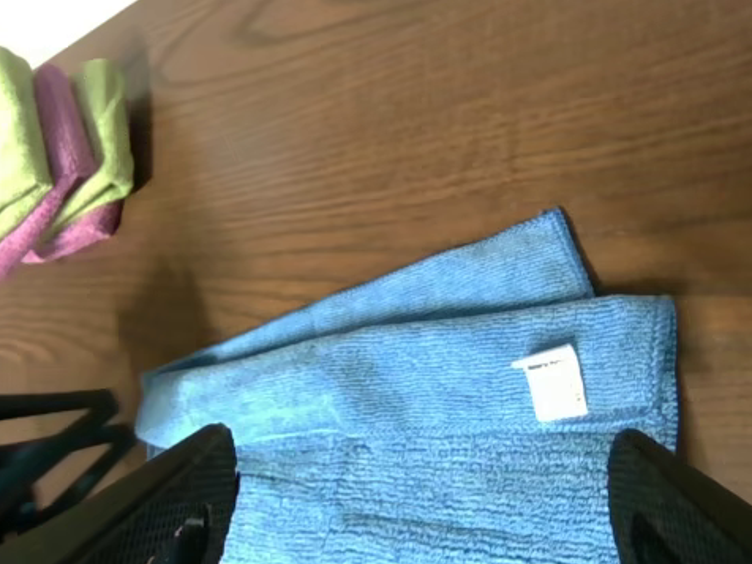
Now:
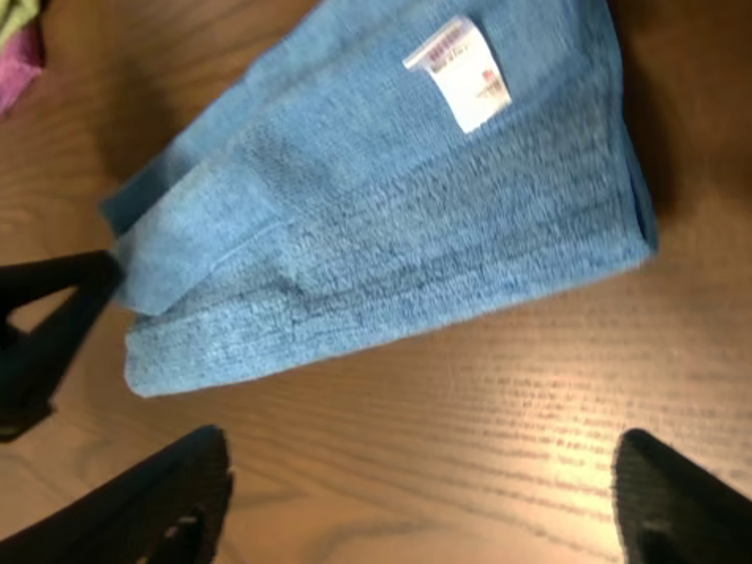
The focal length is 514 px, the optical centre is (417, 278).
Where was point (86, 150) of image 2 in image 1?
[128, 314]
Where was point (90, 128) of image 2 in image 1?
[140, 298]
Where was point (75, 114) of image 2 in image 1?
[128, 281]
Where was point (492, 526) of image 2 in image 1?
out of view
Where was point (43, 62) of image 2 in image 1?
[114, 231]
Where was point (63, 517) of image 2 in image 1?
on the gripper
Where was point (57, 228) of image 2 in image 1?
[71, 373]
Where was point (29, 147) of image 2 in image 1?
[70, 294]
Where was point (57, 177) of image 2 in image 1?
[89, 328]
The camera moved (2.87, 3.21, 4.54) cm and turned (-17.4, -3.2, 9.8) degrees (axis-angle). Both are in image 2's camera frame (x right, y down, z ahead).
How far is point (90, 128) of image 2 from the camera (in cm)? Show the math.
In image 1: (140, 298)
Lens distortion: small
With the camera's turn undone = (140, 298) rotated by (17.4, 3.2, -9.8) degrees = (165, 186)
Shift in x = 165 - 90 = 75 px
Pixels from centre = 165 - 417 = -252 px
Depth = (focal length × move right - pixels from centre × move ahead) / shift = (514 × 2.87 - (-252) × 4.54) / 75 = (1475.18 - (-1144.08)) / 75 = 2619.26 / 75 = 34.9 cm
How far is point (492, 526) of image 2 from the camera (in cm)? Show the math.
In image 1: out of view, so can't triangulate
Depth by eye ≈ 19.8 cm
